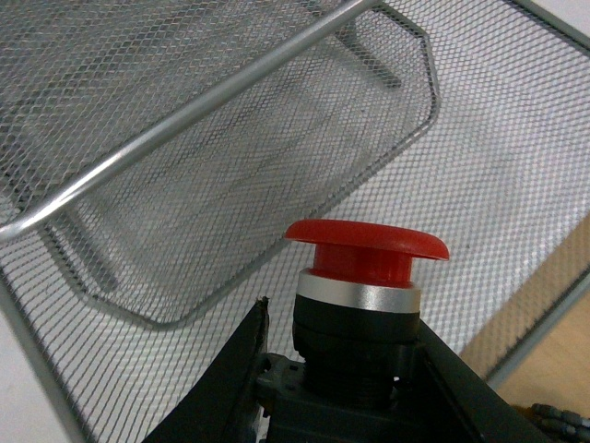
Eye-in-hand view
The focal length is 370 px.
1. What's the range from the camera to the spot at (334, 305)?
0.077 m.
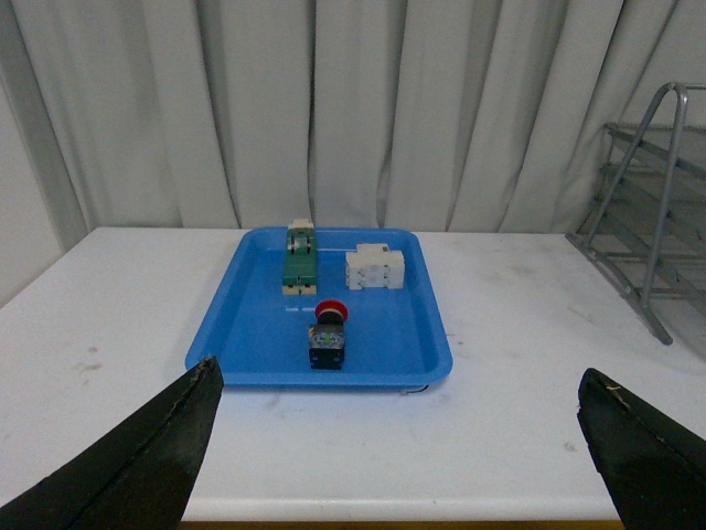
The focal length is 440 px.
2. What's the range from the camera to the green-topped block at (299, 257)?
0.601 m.
